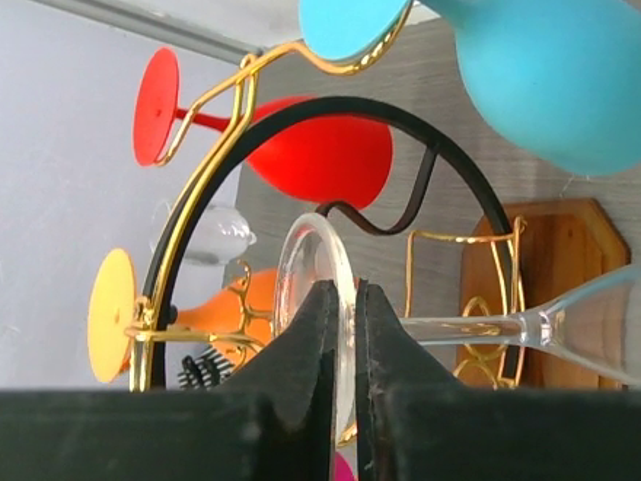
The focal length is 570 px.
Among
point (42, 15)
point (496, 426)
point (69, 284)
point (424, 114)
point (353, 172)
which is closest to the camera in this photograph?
point (496, 426)

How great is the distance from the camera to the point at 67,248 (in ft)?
2.627

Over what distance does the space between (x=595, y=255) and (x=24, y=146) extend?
0.691 metres

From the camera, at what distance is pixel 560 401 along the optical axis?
0.111 feet

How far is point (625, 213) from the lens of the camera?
1.201 feet

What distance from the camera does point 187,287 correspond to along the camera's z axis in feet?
2.954

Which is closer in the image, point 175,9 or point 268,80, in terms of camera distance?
point 175,9

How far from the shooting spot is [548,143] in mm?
282

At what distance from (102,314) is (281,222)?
1.325 ft

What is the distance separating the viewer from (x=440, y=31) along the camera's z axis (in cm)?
53.2

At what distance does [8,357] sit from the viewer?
781 mm

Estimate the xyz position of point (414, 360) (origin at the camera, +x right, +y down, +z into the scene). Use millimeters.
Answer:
(15, 19, 91)

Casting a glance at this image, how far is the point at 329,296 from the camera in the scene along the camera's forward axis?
0.130 meters

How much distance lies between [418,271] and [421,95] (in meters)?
0.170

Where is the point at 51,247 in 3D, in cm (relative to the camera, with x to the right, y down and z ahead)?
(-36.0, 0.8, 78.9)

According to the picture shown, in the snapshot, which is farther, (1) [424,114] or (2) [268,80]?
(2) [268,80]

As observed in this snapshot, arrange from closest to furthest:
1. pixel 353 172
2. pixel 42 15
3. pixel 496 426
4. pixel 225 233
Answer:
pixel 496 426 → pixel 353 172 → pixel 225 233 → pixel 42 15

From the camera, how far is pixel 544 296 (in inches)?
16.00

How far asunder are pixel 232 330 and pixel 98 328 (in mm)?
80

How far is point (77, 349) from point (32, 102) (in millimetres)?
340

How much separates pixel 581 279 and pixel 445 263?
5.33 inches

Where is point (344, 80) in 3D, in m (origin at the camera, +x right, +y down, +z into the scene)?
(0.028, -0.184, 0.653)

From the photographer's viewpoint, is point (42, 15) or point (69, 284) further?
point (69, 284)
